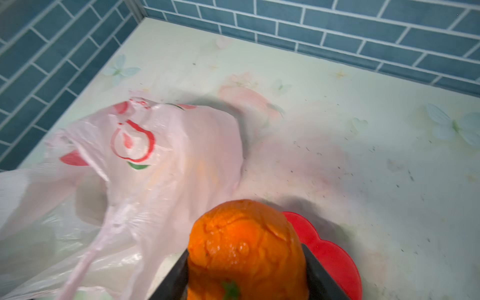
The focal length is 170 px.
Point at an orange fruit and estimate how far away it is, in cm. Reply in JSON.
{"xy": [245, 257], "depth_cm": 6.9}
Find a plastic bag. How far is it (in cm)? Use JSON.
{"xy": [142, 165], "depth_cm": 21.1}
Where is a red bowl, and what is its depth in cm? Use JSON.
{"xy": [332, 256], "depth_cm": 26.0}
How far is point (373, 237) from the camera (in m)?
0.301
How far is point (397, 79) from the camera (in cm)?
41.1
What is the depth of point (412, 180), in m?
0.328
